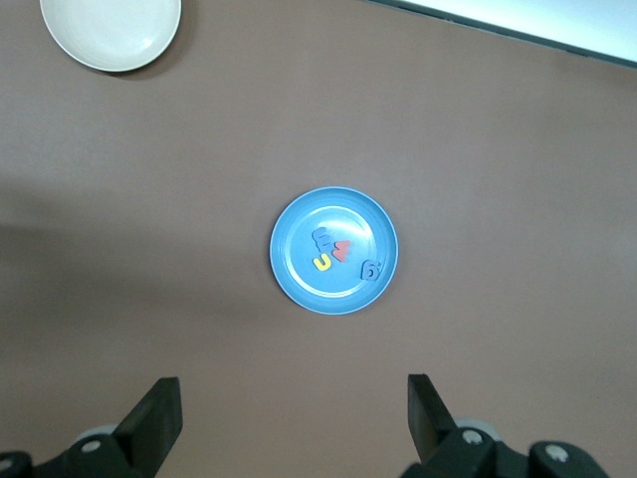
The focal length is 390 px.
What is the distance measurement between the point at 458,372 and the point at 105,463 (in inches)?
24.85

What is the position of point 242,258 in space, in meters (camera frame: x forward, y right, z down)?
(0.607, -0.123, 0.028)

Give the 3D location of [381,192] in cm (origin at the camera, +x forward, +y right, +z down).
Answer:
(61.4, 9.7, -7.6)

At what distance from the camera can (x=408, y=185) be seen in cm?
61.5

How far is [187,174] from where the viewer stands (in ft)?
1.954

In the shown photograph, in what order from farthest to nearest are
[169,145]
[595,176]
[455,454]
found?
[595,176] > [169,145] > [455,454]

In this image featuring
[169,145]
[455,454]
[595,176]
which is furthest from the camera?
[595,176]

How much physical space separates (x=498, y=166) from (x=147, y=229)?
0.567m

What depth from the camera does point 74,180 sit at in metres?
0.586

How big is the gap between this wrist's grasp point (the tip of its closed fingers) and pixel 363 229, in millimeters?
459

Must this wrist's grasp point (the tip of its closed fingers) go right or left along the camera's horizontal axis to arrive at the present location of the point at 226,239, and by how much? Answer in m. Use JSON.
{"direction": "left", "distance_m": 0.137}

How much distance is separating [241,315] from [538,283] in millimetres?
491

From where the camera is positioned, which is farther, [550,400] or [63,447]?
[550,400]

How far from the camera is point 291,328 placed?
617 millimetres

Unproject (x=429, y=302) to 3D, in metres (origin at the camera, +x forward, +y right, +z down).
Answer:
(0.627, 0.177, 0.100)

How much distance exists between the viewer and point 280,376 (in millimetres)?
620

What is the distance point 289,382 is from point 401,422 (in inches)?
7.83

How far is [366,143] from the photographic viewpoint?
0.609 m

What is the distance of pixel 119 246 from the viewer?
595 mm

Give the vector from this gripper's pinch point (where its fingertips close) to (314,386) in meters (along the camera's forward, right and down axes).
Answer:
(0.460, 0.000, 0.178)

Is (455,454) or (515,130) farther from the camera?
(515,130)

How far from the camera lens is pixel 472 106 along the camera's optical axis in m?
0.615

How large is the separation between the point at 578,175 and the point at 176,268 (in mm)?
669

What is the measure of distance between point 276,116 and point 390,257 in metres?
0.283

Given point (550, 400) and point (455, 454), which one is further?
point (550, 400)

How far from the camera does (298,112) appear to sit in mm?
600

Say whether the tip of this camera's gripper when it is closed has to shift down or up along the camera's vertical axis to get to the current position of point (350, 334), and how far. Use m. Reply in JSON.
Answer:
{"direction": "down", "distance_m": 0.091}
